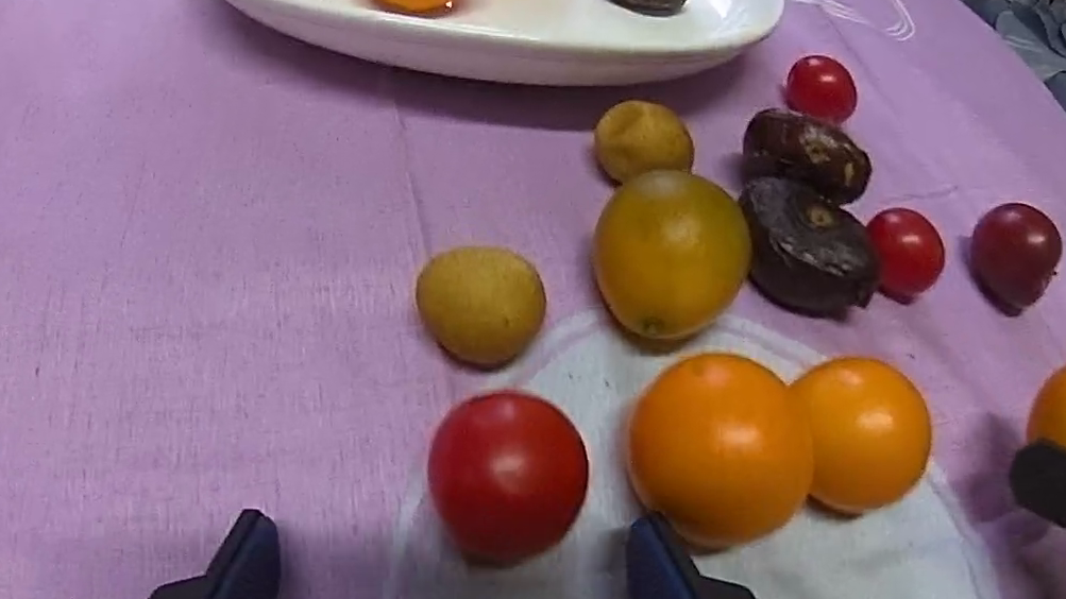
(1) How much jaw opening does the red tomato require?
Solution: About 2.9 cm.
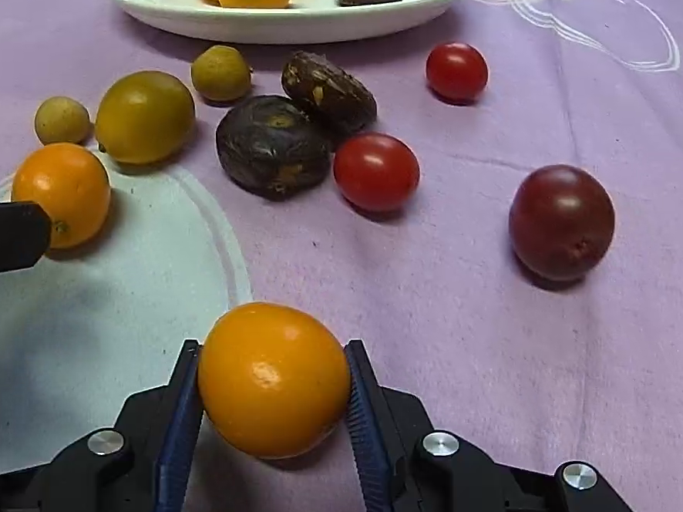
(2) How much jaw opening does the round orange fruit require?
Solution: About 3.5 cm.
